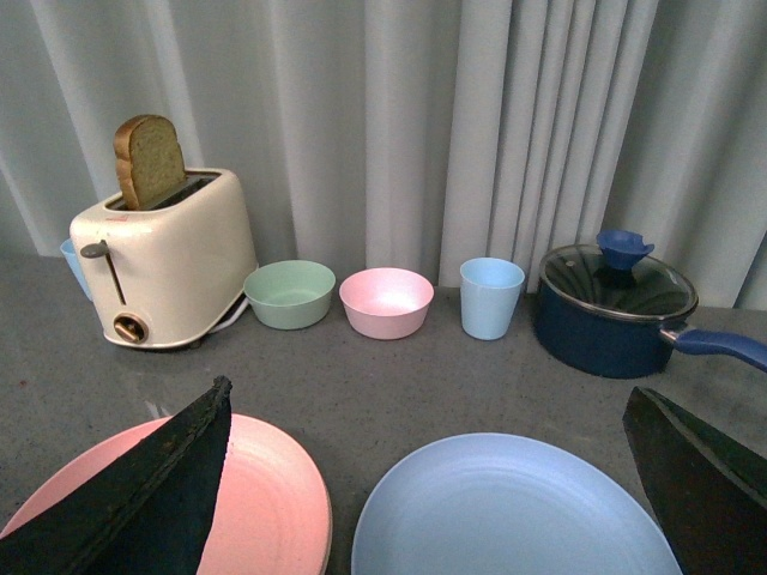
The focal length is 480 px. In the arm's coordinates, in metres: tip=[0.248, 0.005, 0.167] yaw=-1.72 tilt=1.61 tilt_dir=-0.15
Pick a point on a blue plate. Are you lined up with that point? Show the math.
Blue plate: pixel (515, 514)
Spot straight below the gripper: below the picture
Gap right in the picture ≈ 0.089 m
Gap up in the picture ≈ 0.173 m
Picture right, in the arm's axes = (cos(yaw), sin(yaw)) = (cos(-1.72), sin(-1.72)) = (-0.149, -0.989)
Picture up, in the arm's axes = (-sin(yaw), cos(yaw)) = (0.989, -0.149)
Move = gap right * picture right + gap up * picture up = 0.089 * (-0.149, -0.989) + 0.173 * (0.989, -0.149) = (0.158, -0.114) m
New position = tip + move = (0.248, 0.005) + (0.158, -0.114) = (0.406, -0.109) m
Distance to move = sqrt(0.158^2 + (-0.114)^2) = 0.195 m
Lined up (within 0.02 m)? 0.195 >= 0.02, so no
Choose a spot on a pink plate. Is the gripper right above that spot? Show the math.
Pink plate: pixel (271, 491)
Spot straight below the gripper: below the picture
Gap right in the picture ≈ -0.105 m
Gap up in the picture ≈ 0.185 m
Picture right, in the arm's axes = (cos(yaw), sin(yaw)) = (cos(-1.72), sin(-1.72)) = (-0.149, -0.989)
Picture up, in the arm's axes = (-sin(yaw), cos(yaw)) = (0.989, -0.149)
Move = gap right * picture right + gap up * picture up = -0.105 * (-0.149, -0.989) + 0.185 * (0.989, -0.149) = (0.199, 0.076) m
New position = tip + move = (0.248, 0.005) + (0.199, 0.076) = (0.447, 0.081) m
Distance to move = sqrt(0.199^2 + 0.076^2) = 0.213 m
Lined up (within 0.02 m)? 0.213 >= 0.02, so no
